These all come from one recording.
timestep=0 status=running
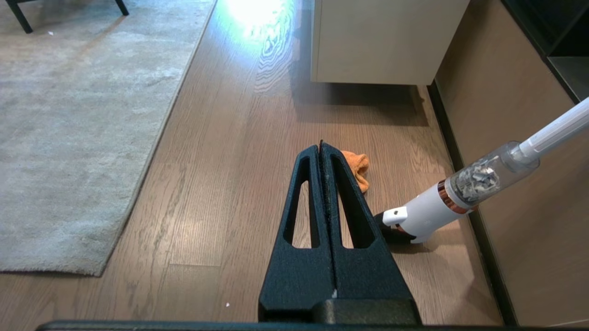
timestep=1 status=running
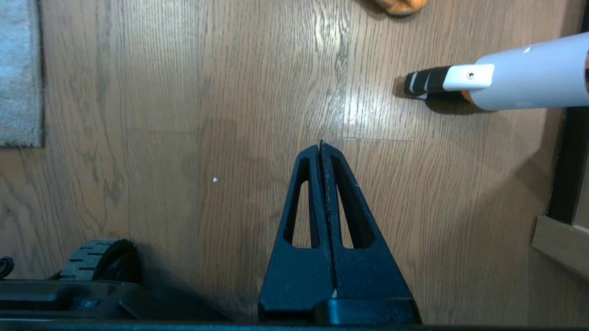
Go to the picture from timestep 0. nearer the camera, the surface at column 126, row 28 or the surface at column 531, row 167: surface at column 531, row 167
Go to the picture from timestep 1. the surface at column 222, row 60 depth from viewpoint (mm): 511
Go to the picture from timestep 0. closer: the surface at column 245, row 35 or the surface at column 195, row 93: surface at column 195, row 93
